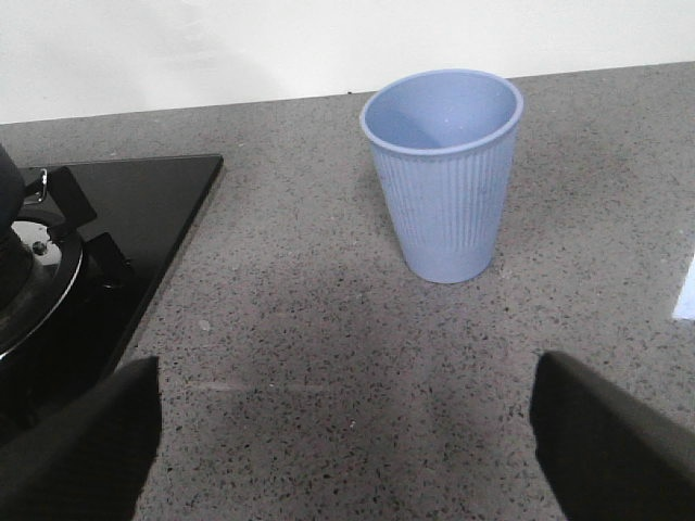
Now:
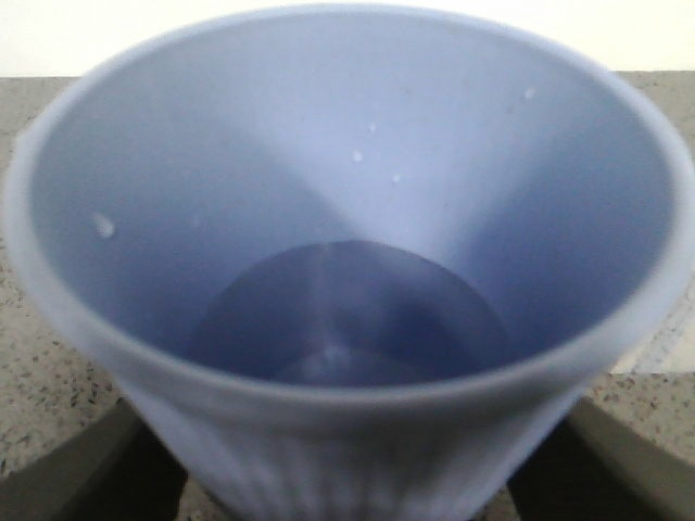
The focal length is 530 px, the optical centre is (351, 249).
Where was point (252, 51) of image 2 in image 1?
[411, 85]
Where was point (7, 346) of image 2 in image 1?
[301, 217]
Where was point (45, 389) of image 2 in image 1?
[321, 230]
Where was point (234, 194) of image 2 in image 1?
[404, 135]
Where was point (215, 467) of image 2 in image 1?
[408, 190]
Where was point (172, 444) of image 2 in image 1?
[397, 188]
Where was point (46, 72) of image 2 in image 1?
[281, 93]
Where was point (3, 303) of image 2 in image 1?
[294, 202]
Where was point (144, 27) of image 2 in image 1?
[336, 62]
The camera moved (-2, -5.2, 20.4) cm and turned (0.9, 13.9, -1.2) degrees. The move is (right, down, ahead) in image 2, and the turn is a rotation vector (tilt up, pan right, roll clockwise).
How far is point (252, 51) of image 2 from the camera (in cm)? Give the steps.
In image 1: (411, 85)
Lens distortion: small
Corrected for the turn = (411, 85) rotated by (-0.9, -13.9, 1.2) degrees = (285, 94)
Parallax in y = 94 − 51 = 43 px
Pixels from centre = 94 − 249 = -155 px
Depth = (focal length × move down − pixels from centre × move ahead) / parallax = (530 × (-5.2) − (-155) × 20.4) / 43 = (-2756 − (-3162)) / 43 = 406 / 43 = 9.4 cm
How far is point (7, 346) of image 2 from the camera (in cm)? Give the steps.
In image 1: (301, 217)
Lens distortion: small
Corrected for the turn = (301, 217) rotated by (-0.9, -13.9, 1.2) degrees = (166, 221)
Parallax in x = 166 − 7 = 159 px
Pixels from centre = 166 − 351 = -185 px
Depth = (focal length × move right − pixels from centre × move ahead) / parallax = (530 × (-2) − (-185) × 20.4) / 159 = (-1060 − (-3774)) / 159 = 2714 / 159 = 17.1 cm
